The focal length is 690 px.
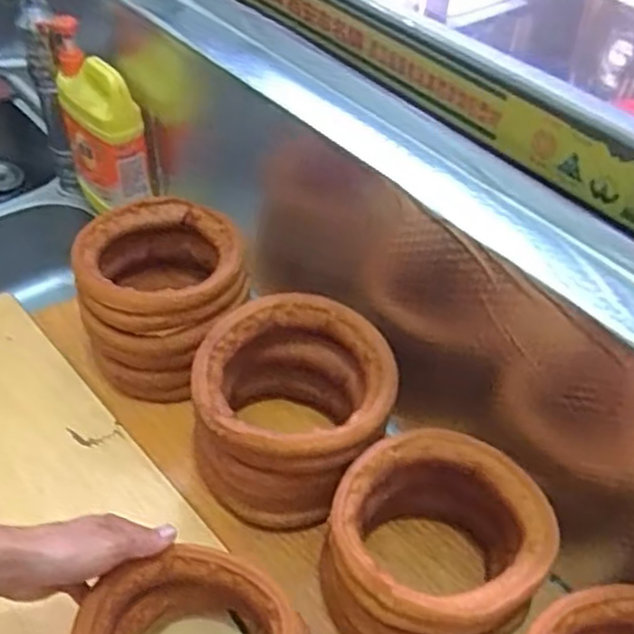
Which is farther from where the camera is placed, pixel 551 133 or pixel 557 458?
pixel 557 458

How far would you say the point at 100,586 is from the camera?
1.747ft

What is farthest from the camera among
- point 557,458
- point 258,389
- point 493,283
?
point 258,389

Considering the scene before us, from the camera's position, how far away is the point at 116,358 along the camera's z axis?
2.607ft

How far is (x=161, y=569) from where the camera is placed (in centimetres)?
56.1

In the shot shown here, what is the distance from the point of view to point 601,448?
668mm

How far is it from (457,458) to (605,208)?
250 mm

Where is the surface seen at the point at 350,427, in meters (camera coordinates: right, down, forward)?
(0.031, 0.108, 0.641)

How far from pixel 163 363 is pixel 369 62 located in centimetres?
38.7

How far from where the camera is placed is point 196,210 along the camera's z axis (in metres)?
0.856

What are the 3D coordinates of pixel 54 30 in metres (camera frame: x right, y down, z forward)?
(-0.362, -0.384, 0.992)

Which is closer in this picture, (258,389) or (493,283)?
(493,283)

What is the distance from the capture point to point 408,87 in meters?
0.701

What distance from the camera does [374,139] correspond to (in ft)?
2.465

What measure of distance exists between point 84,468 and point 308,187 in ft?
1.412

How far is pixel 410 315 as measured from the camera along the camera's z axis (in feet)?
2.437

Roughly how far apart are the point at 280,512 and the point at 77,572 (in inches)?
9.41

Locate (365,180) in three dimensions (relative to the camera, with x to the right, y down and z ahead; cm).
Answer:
(4.5, -12.7, 69.5)

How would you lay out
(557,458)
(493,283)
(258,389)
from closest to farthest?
1. (493,283)
2. (557,458)
3. (258,389)

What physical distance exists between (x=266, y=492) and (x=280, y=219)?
385 millimetres

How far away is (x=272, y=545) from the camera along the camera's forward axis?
713 millimetres

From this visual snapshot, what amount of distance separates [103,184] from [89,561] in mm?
688
